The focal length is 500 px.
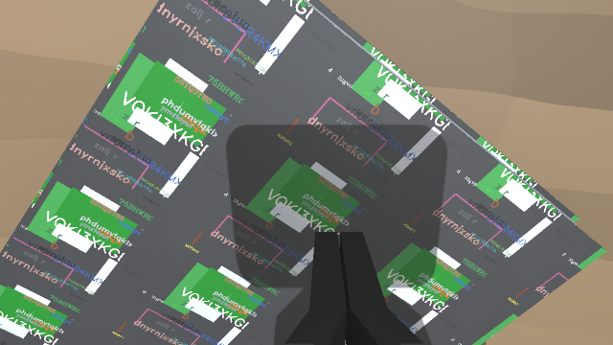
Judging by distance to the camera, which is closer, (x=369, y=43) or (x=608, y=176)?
(x=369, y=43)

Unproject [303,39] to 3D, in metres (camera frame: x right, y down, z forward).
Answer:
(-0.001, -0.035, 0.132)

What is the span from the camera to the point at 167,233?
0.162 metres

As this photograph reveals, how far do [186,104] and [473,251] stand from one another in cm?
10.2

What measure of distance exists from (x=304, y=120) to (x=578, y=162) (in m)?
0.099

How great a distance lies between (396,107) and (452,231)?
4.7 cm

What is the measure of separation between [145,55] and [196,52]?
1.4 cm

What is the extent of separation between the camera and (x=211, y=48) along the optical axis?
0.133m

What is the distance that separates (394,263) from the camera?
0.550 ft

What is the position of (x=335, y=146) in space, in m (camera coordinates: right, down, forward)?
(0.009, -0.008, 0.147)

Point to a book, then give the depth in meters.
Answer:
(251, 186), 0.153 meters

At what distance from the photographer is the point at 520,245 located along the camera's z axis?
164 mm

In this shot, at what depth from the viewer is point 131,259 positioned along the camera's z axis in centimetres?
16.7

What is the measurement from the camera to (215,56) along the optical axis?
5.27 inches

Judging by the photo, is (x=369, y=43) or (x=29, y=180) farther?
(x=29, y=180)

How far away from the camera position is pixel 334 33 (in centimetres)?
13.1

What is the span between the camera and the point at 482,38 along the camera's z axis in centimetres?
15.2
